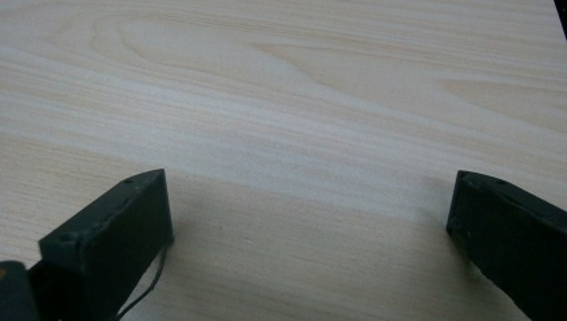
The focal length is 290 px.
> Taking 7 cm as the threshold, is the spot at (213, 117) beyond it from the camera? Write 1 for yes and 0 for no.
1
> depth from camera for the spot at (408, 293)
8.8 cm
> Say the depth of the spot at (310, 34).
14.1 cm
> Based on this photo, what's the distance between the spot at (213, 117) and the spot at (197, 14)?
6.6 cm
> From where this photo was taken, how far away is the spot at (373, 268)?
9.2 cm
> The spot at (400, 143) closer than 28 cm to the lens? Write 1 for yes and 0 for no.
1
